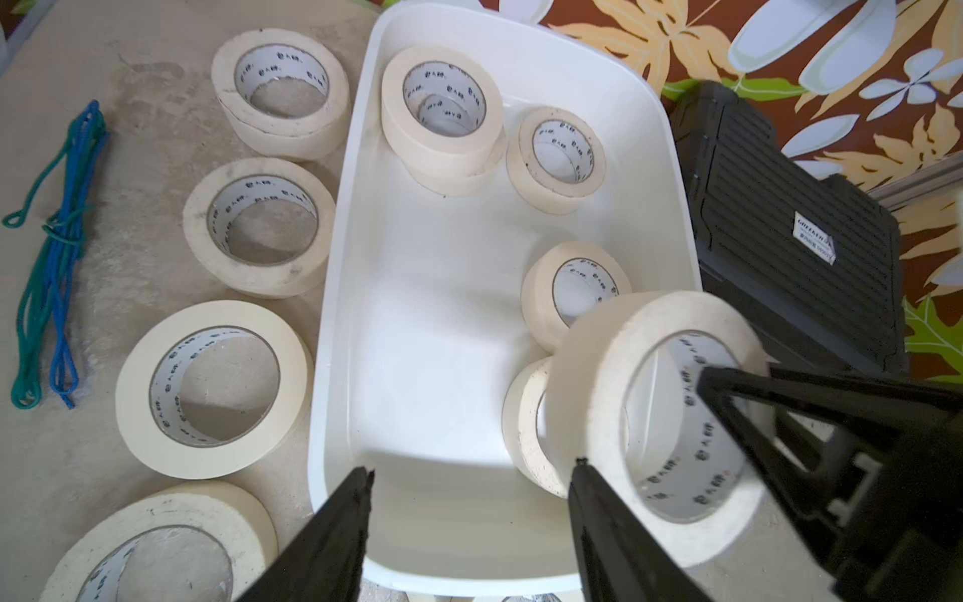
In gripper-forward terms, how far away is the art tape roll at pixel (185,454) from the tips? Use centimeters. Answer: About 9.6 cm along the axis.
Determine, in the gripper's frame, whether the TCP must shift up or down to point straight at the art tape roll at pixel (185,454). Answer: For pointing at the art tape roll at pixel (185,454), the required vertical shift in the gripper frame is down.
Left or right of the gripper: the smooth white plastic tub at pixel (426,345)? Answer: Looks like left.
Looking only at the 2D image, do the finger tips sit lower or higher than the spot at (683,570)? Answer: The finger tips are higher in the 2D image.
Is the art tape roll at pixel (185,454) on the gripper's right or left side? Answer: It's left for the art tape roll at pixel (185,454).
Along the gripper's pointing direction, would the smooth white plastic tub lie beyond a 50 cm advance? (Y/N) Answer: N
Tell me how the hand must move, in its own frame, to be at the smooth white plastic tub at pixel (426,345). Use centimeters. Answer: The TCP reaches the smooth white plastic tub at pixel (426,345) after a tool-frame translation of 4.9 cm left, 9.9 cm down and 20.7 cm forward.
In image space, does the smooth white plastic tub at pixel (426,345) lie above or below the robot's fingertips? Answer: The smooth white plastic tub at pixel (426,345) appears above the robot's fingertips in the image.
